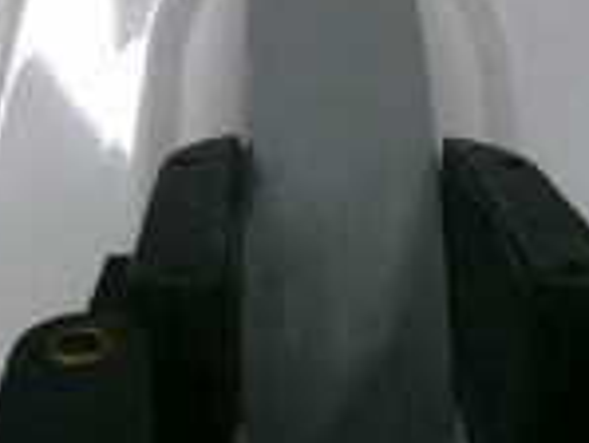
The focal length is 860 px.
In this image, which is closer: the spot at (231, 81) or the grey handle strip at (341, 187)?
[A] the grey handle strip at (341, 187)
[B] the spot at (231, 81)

A

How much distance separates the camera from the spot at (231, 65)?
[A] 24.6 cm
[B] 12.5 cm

B

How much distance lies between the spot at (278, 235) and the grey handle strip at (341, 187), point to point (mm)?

9 mm

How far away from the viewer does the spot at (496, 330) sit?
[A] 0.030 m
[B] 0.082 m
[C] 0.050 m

B

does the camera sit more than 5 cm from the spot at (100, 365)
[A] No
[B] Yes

B

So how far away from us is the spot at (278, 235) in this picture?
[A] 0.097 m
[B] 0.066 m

A

